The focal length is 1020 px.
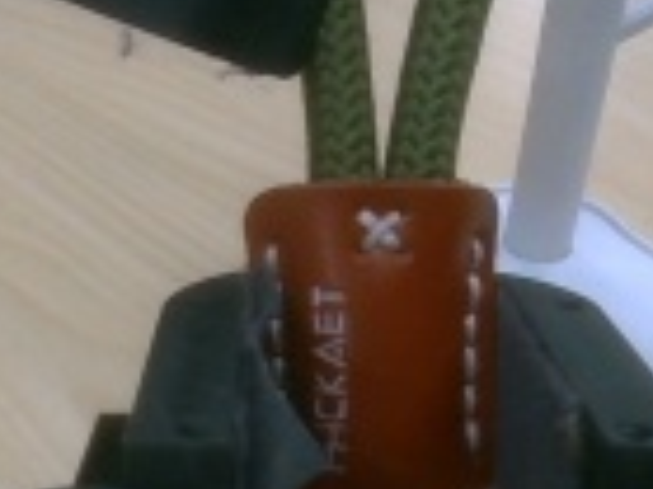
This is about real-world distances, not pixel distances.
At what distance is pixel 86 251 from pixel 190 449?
0.842 ft

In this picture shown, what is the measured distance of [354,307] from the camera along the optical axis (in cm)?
8.8

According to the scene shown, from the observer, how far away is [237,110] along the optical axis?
0.393 m

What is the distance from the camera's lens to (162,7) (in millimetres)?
91

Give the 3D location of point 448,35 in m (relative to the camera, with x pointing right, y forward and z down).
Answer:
(0.011, 0.092, -0.018)

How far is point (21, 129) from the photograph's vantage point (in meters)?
0.374

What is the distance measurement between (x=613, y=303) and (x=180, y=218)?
138mm

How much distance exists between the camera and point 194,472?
0.069 meters

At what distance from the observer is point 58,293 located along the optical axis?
30.0 cm

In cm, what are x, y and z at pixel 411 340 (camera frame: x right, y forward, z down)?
(0.7, 8.9, 0.8)

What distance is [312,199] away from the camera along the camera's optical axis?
0.088 metres

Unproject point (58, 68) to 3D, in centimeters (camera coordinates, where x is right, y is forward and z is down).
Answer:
(-10.9, 41.2, -7.1)

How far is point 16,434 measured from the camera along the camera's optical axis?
0.254 metres

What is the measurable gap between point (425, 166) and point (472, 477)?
2.8cm

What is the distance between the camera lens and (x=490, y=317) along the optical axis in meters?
0.091

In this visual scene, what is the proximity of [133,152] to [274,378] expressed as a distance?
28.9 centimetres

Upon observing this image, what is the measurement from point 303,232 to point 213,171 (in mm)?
273
